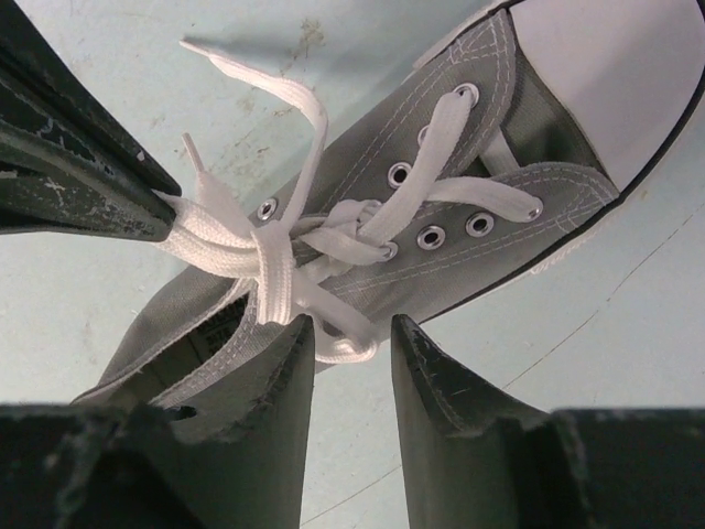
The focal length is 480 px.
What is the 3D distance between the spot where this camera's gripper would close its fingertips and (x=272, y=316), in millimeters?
24

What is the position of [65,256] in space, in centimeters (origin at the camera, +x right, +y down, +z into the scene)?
(-14.6, -0.4, 23.9)

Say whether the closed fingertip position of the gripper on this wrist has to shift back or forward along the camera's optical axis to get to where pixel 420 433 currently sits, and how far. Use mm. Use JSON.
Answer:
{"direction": "back", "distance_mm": 75}

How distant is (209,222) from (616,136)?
12.7 centimetres

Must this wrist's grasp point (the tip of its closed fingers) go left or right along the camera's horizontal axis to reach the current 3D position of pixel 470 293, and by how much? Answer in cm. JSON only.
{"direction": "right", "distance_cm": 4.5}

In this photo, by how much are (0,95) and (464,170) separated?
122 mm

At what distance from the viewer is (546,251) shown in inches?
6.77

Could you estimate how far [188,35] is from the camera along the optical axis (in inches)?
8.21

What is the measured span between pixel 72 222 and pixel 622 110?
16.1 cm

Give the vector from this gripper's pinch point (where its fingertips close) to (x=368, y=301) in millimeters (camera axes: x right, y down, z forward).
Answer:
(7, -5, 20)

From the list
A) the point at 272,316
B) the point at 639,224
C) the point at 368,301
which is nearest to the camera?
the point at 272,316

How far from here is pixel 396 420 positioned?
0.222 meters

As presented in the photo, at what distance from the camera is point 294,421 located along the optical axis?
0.098m

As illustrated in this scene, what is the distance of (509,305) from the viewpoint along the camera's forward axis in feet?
0.670

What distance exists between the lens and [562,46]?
146mm

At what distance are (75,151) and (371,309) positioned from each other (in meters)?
0.106

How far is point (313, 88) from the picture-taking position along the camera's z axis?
20.3 centimetres

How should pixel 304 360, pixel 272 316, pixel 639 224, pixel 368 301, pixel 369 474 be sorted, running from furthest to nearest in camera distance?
1. pixel 369 474
2. pixel 639 224
3. pixel 368 301
4. pixel 272 316
5. pixel 304 360

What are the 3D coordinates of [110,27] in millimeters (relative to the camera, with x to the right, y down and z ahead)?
(-110, -108, 214)

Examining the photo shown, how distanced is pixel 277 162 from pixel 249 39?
0.054 m

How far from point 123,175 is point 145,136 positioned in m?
0.127

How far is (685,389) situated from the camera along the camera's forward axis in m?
0.198

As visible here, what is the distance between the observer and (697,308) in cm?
19.2

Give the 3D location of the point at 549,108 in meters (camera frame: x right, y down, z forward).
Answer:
(0.062, -0.049, 0.149)

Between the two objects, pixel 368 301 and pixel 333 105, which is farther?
pixel 333 105
